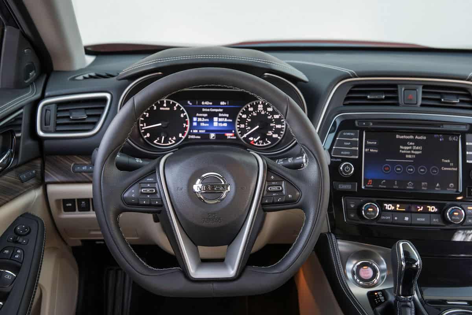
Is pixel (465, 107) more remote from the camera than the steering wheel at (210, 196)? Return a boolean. true
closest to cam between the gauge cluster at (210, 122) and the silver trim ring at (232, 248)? the silver trim ring
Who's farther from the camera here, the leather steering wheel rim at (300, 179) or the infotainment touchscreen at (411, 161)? the infotainment touchscreen
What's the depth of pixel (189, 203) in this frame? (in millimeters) about 1111 mm
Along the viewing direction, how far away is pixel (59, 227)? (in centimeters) about 141.0 cm
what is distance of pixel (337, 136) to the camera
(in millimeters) about 1315 mm
